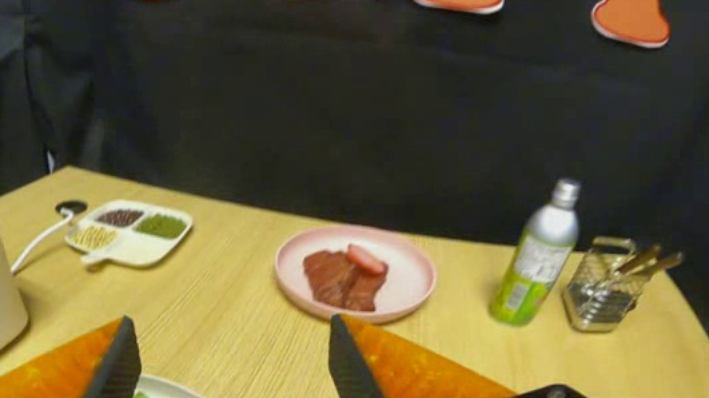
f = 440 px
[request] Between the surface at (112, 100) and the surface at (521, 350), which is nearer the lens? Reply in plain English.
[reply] Of the surface at (521, 350) and the surface at (112, 100), the shallower in depth is the surface at (521, 350).
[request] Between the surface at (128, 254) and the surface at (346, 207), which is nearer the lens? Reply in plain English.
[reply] Of the surface at (346, 207) and the surface at (128, 254), the shallower in depth is the surface at (128, 254).
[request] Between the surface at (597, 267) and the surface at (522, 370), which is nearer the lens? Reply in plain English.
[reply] Of the surface at (522, 370) and the surface at (597, 267), the shallower in depth is the surface at (522, 370).
